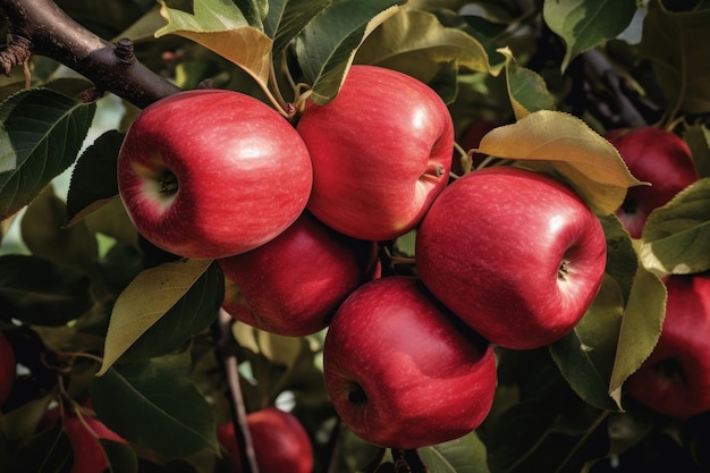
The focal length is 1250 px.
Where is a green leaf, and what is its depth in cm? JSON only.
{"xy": [565, 155], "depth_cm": 53.0}
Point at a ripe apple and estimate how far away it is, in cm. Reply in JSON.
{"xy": [213, 174], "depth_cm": 48.5}
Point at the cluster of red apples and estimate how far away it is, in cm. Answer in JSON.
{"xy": [336, 237], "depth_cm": 54.5}
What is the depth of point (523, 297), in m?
0.507
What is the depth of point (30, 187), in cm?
53.0
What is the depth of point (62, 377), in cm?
70.2
